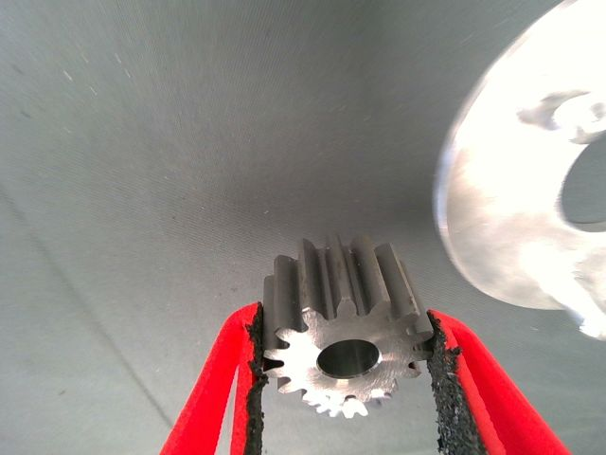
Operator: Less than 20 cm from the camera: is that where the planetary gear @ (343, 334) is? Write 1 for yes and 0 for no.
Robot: 1
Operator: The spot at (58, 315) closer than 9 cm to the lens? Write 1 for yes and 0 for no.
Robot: 0
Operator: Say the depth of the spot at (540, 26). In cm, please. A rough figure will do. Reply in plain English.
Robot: It's about 11 cm away.
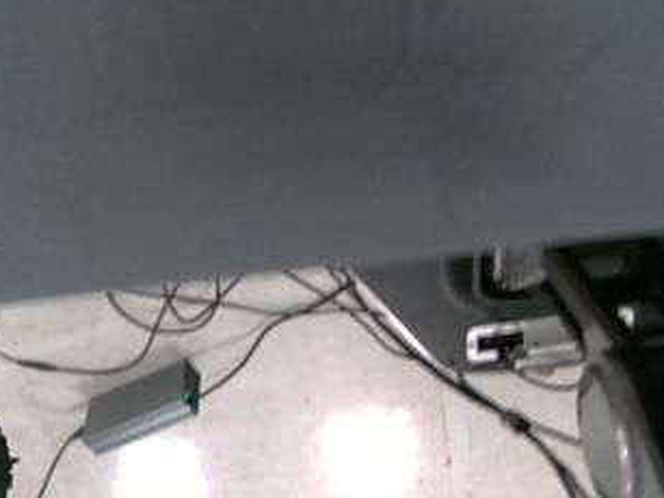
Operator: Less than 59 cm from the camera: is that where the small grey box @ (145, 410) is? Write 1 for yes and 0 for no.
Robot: 0
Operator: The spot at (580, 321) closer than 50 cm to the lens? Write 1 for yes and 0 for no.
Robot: 0
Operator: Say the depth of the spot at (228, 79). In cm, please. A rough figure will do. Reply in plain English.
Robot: It's about 22 cm away.
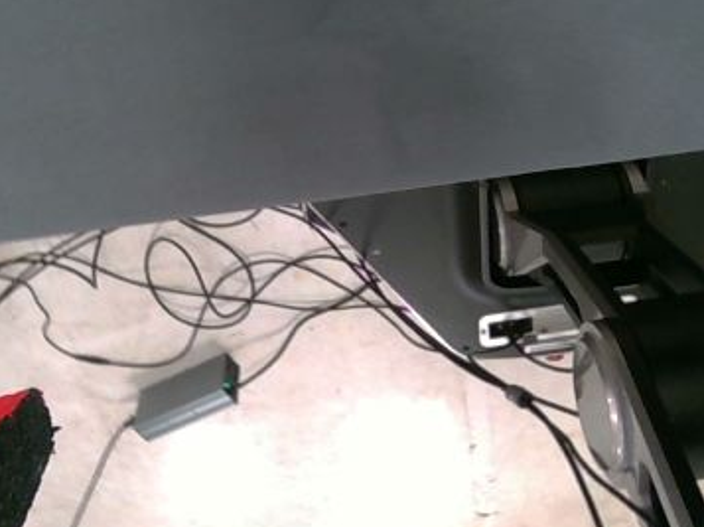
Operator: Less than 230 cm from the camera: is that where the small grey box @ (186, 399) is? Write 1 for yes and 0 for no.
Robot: 1
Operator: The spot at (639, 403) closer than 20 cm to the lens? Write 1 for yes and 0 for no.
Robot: 0
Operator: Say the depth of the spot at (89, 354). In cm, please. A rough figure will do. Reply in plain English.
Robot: It's about 138 cm away.
